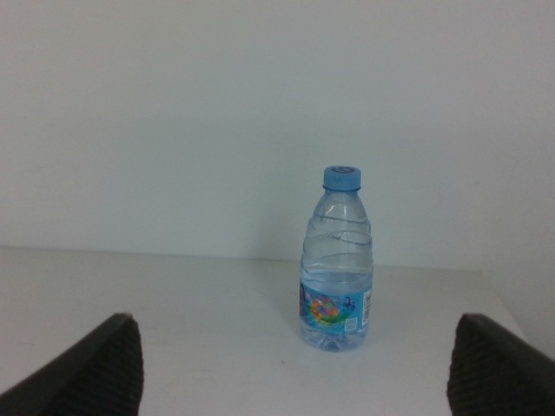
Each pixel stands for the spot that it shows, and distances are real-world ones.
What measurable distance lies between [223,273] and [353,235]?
0.755 feet

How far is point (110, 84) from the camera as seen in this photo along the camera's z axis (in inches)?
24.53

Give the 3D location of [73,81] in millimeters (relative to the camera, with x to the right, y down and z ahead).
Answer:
(-243, -151, 625)

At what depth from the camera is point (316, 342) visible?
0.48 m

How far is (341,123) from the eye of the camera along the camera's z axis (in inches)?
24.22

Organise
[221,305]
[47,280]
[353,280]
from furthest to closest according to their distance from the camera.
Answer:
[47,280], [221,305], [353,280]

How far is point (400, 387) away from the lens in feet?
1.45

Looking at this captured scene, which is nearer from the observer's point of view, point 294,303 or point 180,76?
point 294,303

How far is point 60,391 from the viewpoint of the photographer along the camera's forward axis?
8.1 cm

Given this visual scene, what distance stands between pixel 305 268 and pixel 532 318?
37.4 cm

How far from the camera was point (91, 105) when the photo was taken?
63.4cm

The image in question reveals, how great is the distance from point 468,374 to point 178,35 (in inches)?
22.07

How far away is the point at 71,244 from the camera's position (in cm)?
69.7

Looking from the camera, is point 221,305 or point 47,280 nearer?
point 221,305

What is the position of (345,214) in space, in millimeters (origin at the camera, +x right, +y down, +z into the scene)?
(58, 5, 451)

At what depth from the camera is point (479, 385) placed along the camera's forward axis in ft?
0.34

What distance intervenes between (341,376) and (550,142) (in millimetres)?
370
